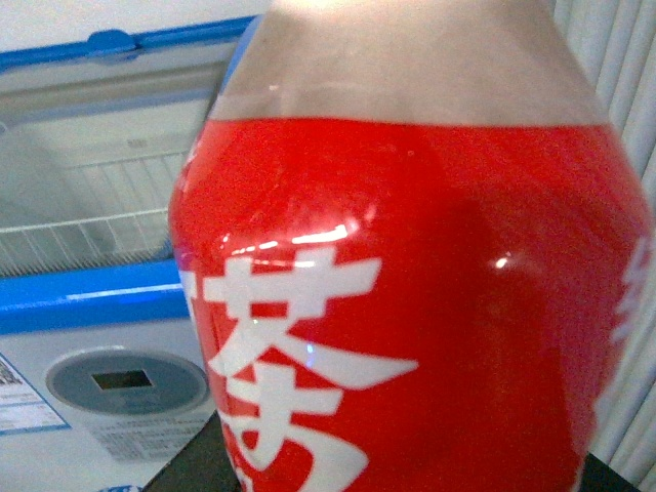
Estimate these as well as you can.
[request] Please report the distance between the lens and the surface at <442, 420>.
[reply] about 73 mm
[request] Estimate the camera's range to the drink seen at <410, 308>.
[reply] about 74 mm
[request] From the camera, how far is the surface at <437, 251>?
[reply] about 75 mm
